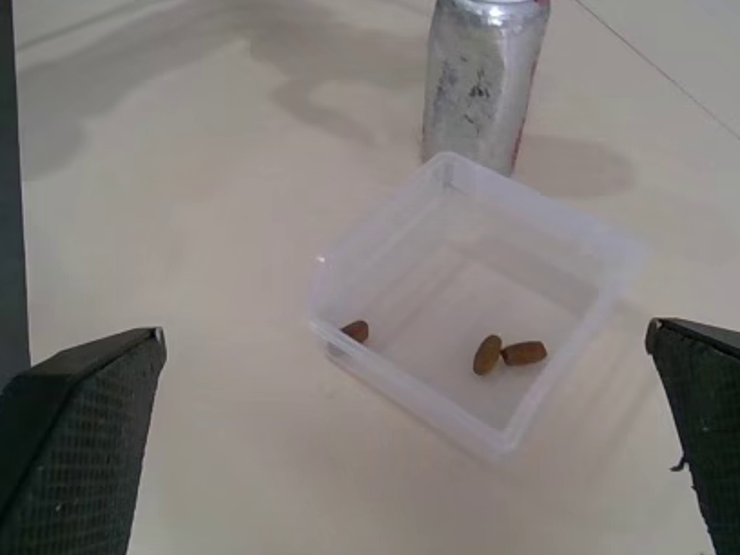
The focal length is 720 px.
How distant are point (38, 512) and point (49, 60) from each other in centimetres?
45.2

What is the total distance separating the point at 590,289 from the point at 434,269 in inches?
2.85

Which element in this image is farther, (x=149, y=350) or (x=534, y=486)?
(x=534, y=486)

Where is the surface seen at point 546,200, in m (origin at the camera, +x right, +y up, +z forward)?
(0.079, 0.035, 0.327)

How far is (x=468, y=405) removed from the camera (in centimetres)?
29.0

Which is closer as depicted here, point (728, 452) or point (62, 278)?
point (728, 452)

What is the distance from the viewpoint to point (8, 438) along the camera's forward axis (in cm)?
6.6

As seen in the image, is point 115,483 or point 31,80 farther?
point 31,80

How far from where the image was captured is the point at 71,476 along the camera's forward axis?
0.07m

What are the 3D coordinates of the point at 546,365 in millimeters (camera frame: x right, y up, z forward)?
(74, -36, 305)

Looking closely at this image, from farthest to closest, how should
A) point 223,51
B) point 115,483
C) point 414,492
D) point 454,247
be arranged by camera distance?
1. point 223,51
2. point 454,247
3. point 414,492
4. point 115,483

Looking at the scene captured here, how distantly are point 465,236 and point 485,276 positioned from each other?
0.03 meters

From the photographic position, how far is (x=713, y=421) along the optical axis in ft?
0.29

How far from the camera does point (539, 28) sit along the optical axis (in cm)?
32.5

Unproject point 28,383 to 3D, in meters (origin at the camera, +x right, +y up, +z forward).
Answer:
(-0.036, -0.011, 0.074)

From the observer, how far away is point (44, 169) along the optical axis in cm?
38.1

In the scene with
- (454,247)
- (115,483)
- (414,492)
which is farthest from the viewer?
(454,247)

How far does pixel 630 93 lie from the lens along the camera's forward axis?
45.3cm

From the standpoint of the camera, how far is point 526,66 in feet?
1.10

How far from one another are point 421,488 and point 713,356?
19.2 centimetres

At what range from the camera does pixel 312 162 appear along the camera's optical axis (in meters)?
0.40

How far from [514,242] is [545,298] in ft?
0.12

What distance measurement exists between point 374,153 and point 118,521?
0.34m
